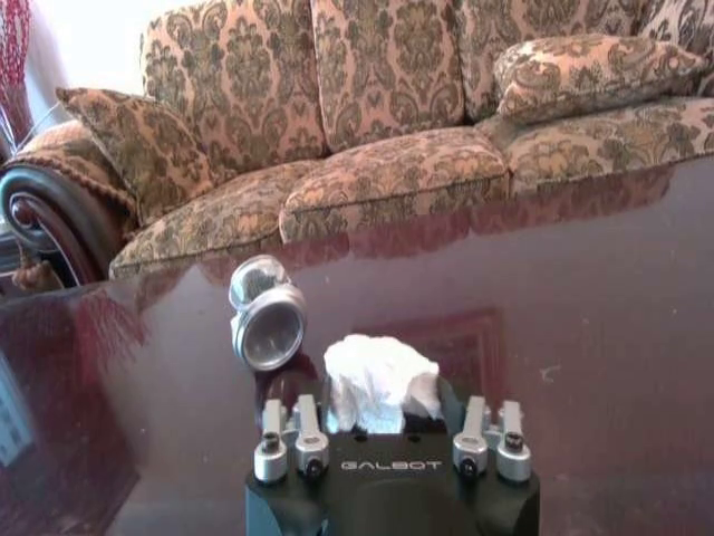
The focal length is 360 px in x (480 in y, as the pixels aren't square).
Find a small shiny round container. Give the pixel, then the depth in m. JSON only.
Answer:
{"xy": [268, 326], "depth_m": 0.284}

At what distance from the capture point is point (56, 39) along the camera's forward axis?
5.984ft

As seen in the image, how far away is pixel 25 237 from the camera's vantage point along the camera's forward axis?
108.5cm

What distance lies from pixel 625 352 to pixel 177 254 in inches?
38.96

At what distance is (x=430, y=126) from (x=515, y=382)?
122.3 centimetres

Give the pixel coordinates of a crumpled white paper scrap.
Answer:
[376, 381]

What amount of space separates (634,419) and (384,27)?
1.350 meters

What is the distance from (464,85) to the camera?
1.324 metres

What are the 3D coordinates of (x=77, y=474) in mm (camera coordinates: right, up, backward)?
(-192, -103, -245)

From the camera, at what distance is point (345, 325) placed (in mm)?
314

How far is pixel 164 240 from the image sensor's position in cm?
100.0

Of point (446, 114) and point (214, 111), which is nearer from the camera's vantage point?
point (446, 114)

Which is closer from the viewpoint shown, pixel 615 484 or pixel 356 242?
pixel 615 484

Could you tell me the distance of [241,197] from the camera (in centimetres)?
107.7

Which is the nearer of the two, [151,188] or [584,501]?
[584,501]

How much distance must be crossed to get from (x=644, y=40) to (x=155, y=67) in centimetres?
166.7

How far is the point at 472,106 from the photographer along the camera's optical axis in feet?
4.335

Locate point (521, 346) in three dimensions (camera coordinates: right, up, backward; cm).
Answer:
(11.4, -3.9, -25.3)

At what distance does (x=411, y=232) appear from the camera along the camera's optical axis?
0.441m
